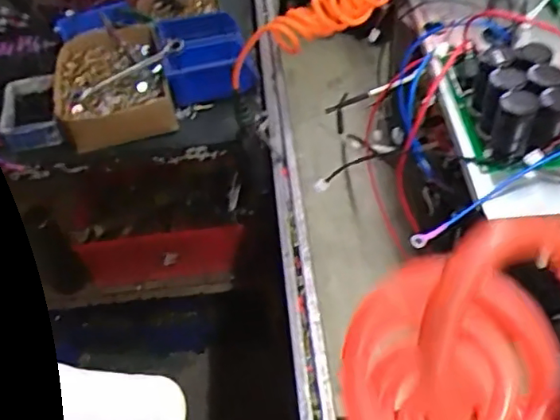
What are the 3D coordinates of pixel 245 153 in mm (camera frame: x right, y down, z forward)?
(-56, -90, 926)

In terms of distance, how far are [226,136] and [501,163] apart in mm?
513

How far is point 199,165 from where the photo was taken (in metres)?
1.294

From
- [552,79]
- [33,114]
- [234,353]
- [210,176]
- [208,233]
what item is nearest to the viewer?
[552,79]

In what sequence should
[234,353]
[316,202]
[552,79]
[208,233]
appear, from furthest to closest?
1. [234,353]
2. [208,233]
3. [316,202]
4. [552,79]

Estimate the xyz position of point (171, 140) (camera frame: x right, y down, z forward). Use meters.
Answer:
(-0.178, -0.114, 0.945)

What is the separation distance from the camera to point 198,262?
3.984 feet

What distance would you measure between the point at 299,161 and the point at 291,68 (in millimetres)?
224

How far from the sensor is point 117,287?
1.214m

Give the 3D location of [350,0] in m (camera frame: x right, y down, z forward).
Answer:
(0.091, -0.272, 0.746)

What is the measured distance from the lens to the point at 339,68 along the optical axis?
42.39 inches

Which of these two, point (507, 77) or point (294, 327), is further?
point (294, 327)

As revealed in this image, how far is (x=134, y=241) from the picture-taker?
1.179 m

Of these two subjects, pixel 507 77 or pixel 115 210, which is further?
pixel 115 210

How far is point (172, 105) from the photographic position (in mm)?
933

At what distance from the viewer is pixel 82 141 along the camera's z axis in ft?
3.045

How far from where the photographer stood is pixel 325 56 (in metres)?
1.083

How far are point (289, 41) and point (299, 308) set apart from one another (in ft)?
1.184

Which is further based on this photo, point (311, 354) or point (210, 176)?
point (210, 176)

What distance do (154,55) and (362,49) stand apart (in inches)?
15.87

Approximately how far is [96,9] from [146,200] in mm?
419

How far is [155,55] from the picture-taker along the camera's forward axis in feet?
3.274
